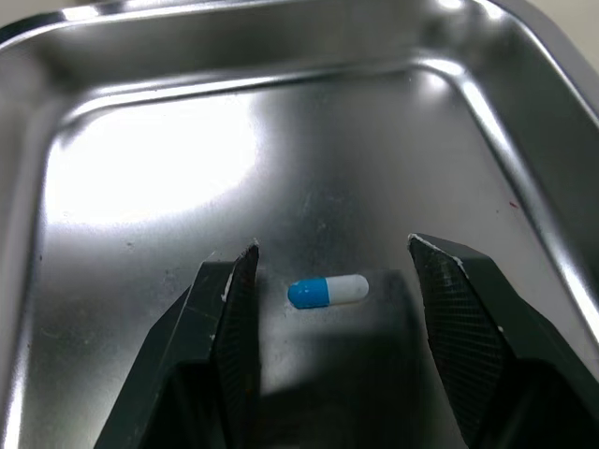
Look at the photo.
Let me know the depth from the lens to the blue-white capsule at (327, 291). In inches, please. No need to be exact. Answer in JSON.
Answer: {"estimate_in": 4}
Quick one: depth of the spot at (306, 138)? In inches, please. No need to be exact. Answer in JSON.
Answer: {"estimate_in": 5}
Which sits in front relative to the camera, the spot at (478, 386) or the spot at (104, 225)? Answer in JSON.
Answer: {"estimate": "spot at (478, 386)"}
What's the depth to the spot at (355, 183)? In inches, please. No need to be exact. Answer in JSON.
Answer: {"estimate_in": 5}
